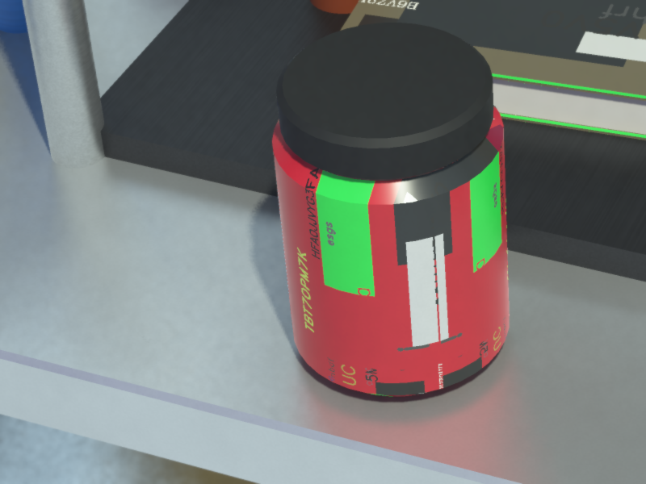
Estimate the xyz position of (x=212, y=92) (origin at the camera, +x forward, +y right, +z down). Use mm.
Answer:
(820, -40, -54)

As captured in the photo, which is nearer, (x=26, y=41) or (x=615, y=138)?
(x=615, y=138)

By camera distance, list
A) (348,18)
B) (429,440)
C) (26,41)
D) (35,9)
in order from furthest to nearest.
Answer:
(26,41), (348,18), (35,9), (429,440)

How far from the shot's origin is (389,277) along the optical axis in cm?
66.6

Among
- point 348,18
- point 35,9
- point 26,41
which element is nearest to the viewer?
point 35,9

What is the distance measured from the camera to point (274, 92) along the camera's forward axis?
81.7 centimetres

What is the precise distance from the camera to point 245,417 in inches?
27.64

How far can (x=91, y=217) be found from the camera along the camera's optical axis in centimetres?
78.6

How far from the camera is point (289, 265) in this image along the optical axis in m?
0.692

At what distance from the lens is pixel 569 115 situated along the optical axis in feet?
2.578

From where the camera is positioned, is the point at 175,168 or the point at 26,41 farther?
the point at 26,41

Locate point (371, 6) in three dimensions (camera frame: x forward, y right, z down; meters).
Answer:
(0.825, 0.017, -0.086)

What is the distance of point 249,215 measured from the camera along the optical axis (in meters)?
0.780

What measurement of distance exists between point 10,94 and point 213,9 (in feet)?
0.275

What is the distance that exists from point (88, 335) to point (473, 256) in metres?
0.140

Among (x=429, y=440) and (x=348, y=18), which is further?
(x=348, y=18)

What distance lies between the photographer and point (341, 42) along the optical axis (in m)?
0.679

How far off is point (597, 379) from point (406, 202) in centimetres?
9.8

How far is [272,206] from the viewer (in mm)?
783

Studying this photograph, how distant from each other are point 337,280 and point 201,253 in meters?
0.104

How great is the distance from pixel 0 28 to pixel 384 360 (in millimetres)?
273

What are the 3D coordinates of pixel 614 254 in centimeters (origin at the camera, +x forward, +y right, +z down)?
(73.6, 9.4, 0.4)

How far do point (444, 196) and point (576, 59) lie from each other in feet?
0.511
